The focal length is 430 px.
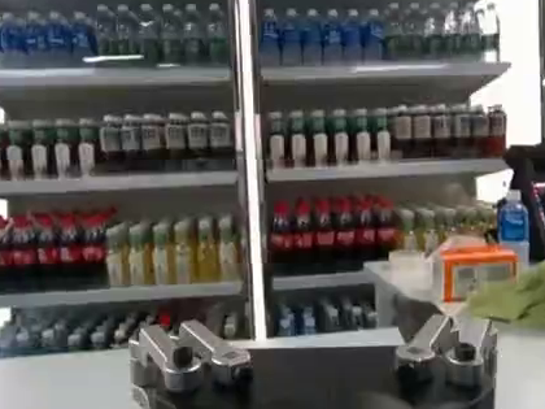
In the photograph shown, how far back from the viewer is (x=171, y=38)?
1.48m

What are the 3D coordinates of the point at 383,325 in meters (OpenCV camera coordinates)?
(0.331, 0.359, 1.248)

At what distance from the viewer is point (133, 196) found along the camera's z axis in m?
1.74

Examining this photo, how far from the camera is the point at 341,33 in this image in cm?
151.0

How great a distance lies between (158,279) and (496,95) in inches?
65.64

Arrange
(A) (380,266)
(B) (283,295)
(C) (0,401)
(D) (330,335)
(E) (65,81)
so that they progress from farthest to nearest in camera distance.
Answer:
1. (B) (283,295)
2. (E) (65,81)
3. (A) (380,266)
4. (D) (330,335)
5. (C) (0,401)

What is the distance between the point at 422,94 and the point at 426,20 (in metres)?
0.27

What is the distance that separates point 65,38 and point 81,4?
33.6cm

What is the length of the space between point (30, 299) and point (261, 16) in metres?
1.17

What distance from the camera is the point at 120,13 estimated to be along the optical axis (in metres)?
1.47

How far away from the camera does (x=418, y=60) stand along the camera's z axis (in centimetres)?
153.3

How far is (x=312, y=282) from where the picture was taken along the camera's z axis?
1399 millimetres

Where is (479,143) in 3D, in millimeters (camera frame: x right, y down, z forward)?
(745, -219, 1506)

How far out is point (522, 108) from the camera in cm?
195.8

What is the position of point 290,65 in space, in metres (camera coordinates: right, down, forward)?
(0.063, -0.480, 1.506)

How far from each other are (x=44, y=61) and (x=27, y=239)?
588mm

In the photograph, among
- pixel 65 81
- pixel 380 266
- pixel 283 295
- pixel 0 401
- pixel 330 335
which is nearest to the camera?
pixel 0 401

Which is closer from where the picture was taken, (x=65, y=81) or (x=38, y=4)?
(x=65, y=81)

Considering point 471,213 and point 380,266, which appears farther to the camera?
point 471,213

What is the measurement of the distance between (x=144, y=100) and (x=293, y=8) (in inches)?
29.54

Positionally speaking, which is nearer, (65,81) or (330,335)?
(330,335)

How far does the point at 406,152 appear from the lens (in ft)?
4.97

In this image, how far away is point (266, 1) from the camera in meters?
1.79
